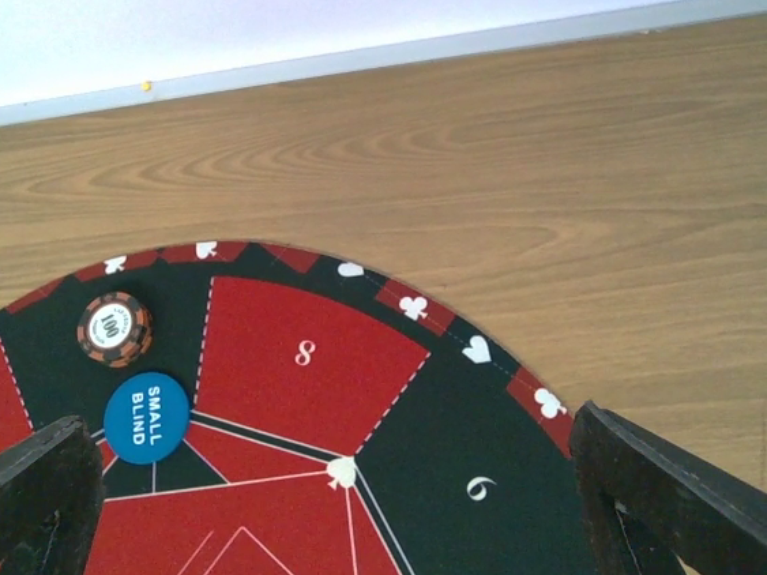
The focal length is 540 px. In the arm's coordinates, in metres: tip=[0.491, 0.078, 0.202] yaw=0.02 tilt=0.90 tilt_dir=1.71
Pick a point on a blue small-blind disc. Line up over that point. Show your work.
Blue small-blind disc: pixel (147, 412)
Going straight down, the gripper lands at: (391, 483)
Gap right in the picture ≈ -0.130 m
Gap up in the picture ≈ 0.037 m
Picture right, in the arm's axes = (cos(yaw), sin(yaw)) = (cos(0.02), sin(0.02)) = (1.000, 0.020)
Picture up, in the arm's axes = (-sin(yaw), cos(yaw)) = (-0.020, 1.000)
Move = gap right · picture right + gap up · picture up = -0.130 · (1.000, 0.020) + 0.037 · (-0.020, 1.000) = (-0.131, 0.034) m
Target = tip + move = (0.491, 0.078) + (-0.131, 0.034) = (0.360, 0.112) m
Distance to move = √((-0.131)² + 0.034²) = 0.135 m
Lined up to begin with (within 0.02 m)? 0.135 ≥ 0.02, so no
